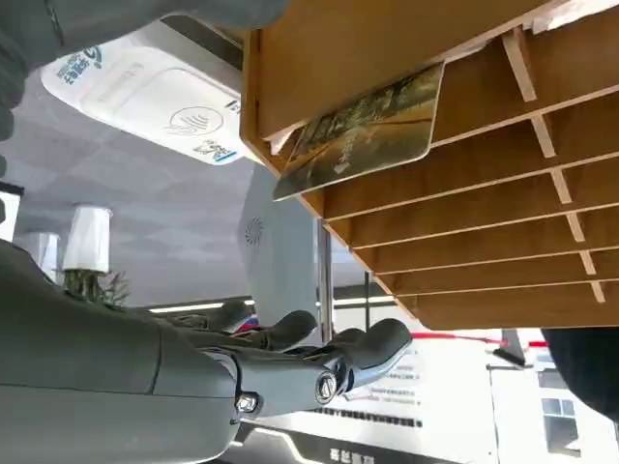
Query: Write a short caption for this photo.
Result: Robot hand near a wooden rack
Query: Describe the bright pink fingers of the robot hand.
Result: The robot hand's fingers are dark grey, not bright pink.
Query: In terms of depth, which comes first from the camera: point (572, 130) or point (240, 56)?
Result: point (572, 130)
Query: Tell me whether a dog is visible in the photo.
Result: No, there is no dog visible in the photo.
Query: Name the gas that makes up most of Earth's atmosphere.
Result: Nitrogen
Query: how much behind the card seen at (358, 130) is point (255, 48)
In centimetres, please. Leave out the unit.
Result: 5.2
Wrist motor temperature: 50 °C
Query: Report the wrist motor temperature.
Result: The wrist motor temperature is 50 °C.
